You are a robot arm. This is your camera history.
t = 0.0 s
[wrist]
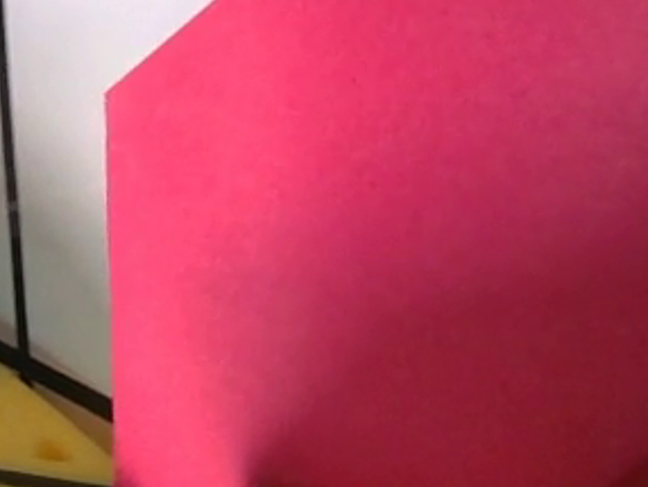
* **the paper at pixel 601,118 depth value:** 0.07 meters
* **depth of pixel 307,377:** 0.09 meters
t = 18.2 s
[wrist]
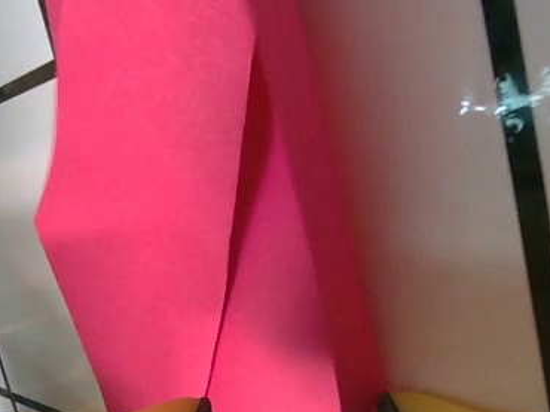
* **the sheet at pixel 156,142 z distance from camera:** 0.11 meters
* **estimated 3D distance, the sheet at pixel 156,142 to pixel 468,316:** 0.06 meters
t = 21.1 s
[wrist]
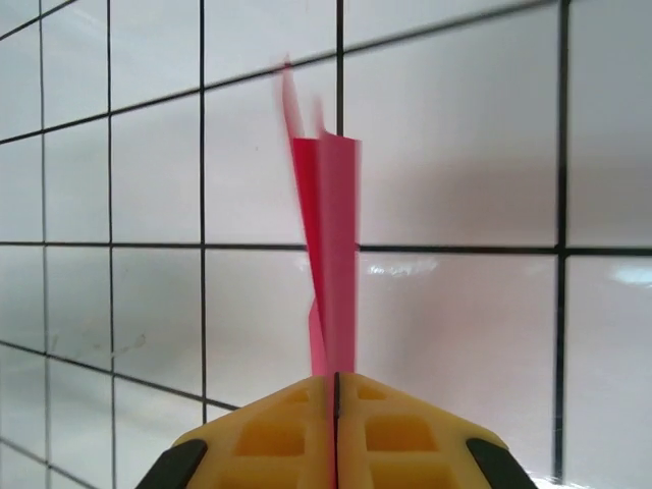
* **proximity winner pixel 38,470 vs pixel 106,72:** pixel 106,72
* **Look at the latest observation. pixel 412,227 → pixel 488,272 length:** 0.04 meters
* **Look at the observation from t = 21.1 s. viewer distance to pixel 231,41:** 0.24 meters
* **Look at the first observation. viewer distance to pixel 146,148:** 0.10 meters
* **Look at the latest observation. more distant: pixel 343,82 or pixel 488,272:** pixel 343,82
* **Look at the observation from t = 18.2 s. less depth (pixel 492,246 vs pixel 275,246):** pixel 492,246
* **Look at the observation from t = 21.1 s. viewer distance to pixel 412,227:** 0.19 meters
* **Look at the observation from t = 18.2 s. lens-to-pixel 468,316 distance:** 0.08 meters
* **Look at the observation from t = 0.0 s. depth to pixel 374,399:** 0.09 meters
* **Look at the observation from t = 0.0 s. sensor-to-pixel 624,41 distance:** 0.07 meters
